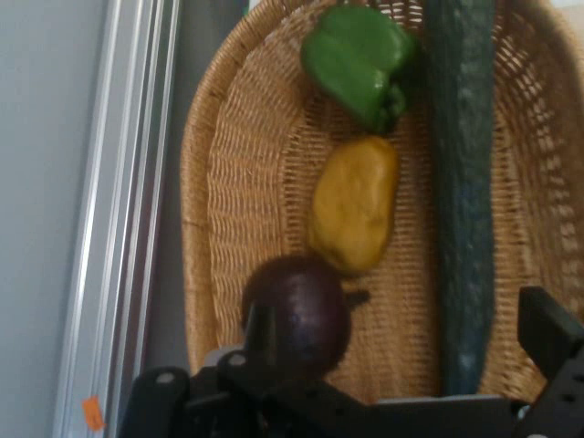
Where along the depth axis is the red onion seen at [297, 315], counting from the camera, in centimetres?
32.5 cm
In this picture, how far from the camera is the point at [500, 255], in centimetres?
36.0 cm
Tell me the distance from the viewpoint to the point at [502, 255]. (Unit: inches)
14.2 in
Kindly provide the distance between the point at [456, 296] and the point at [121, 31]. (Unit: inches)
14.8 in
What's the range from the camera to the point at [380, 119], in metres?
0.362 m
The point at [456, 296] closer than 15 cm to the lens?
nope
